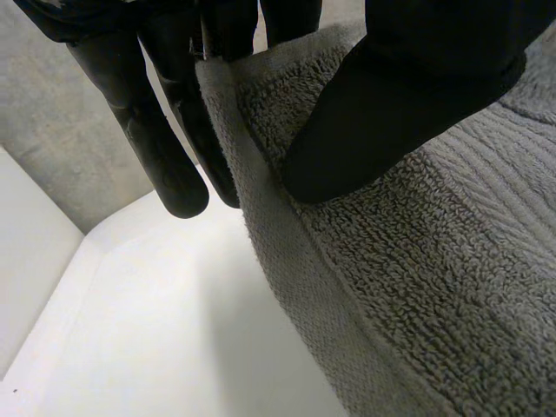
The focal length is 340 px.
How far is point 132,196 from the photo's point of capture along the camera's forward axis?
1.784 feet

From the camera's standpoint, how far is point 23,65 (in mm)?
442

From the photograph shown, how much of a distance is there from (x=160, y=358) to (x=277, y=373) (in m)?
0.089

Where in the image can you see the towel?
(434, 287)

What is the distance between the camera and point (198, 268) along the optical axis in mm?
279

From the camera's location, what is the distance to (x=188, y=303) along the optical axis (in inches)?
9.63

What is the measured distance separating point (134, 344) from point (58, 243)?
30.4 cm

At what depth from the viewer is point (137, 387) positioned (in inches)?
7.82

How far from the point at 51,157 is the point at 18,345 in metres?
0.282

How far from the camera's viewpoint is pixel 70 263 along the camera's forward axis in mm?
445

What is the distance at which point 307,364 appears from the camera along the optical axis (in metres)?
0.159

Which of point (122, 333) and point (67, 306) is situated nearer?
point (122, 333)

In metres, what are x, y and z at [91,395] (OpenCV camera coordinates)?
(-0.118, 0.116, 0.213)

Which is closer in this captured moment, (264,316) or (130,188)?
(264,316)

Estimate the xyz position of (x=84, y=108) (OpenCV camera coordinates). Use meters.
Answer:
(-0.275, -0.146, 0.479)

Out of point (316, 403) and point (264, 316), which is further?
point (264, 316)

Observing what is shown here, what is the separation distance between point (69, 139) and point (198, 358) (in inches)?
17.10

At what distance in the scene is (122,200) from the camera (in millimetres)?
542
